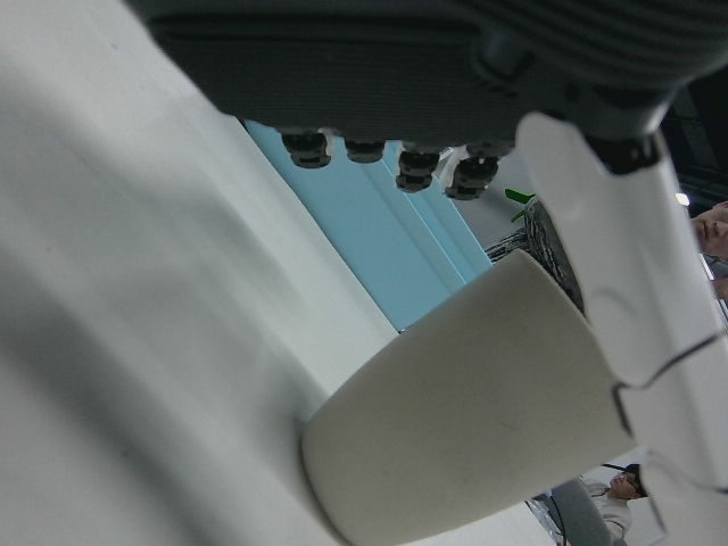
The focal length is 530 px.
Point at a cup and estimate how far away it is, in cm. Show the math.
Pixel: (466, 424)
Opposite edges: (410, 327), (500, 510)
Size in the image = sqrt((500 - 410)**2 + (510 - 327)**2) = 204 px
Actual size ~ 6.6 cm
Depth = focal length * actual size / size in the image = 530 * 6.6 / 204 = 17.1 cm
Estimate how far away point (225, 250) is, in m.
0.252
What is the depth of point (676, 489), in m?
0.086
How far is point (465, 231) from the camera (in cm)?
51.9
